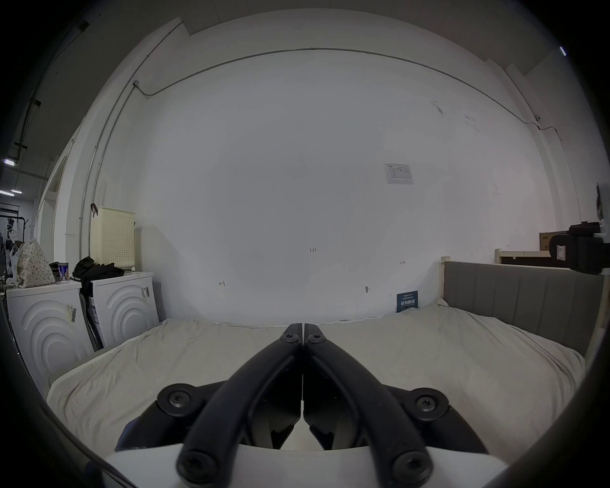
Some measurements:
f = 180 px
depth from camera for the spot at pixel (346, 136)
Use inches.
~46 inches

Depth estimate for the spot at pixel (152, 262), please. Use inches.
~47 inches

What's the camera depth reading for the spot at pixel (448, 196)? Use inches.
~45 inches

Measure how far the spot at pixel (166, 305) and the spot at pixel (346, 136) are from each other. Use inches.
~77 inches

